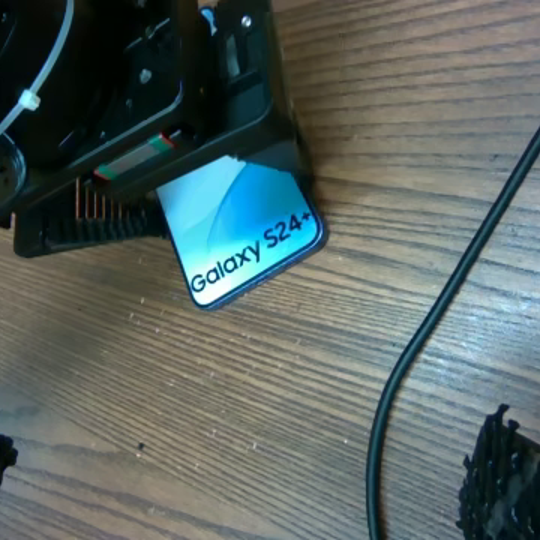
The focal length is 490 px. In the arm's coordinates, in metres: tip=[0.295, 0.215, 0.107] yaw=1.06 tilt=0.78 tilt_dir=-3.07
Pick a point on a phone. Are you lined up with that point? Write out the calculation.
Phone: pixel (245, 222)
Spot straight below the gripper: (378, 407)
Gap right in the picture ≈ -0.058 m
Gap up in the picture ≈ 0.082 m
Picture right, in the arm's axes = (cos(yaw), sin(yaw)) = (cos(1.06), sin(1.06)) = (0.489, 0.872)
Picture up, in the arm's axes = (-sin(yaw), cos(yaw)) = (-0.872, 0.489)
Move = gap right × picture right + gap up × picture up = -0.058 × (0.489, 0.872) + 0.082 × (-0.872, 0.489) = (-0.100, -0.010) m
Goal = tip + move = (0.295, 0.215) + (-0.100, -0.010) = (0.195, 0.205) m
Length of the move = √((-0.100)² + (-0.010)²) = 0.100 m
Lined up (within 0.02 m)? 0.100 ≥ 0.02, so no
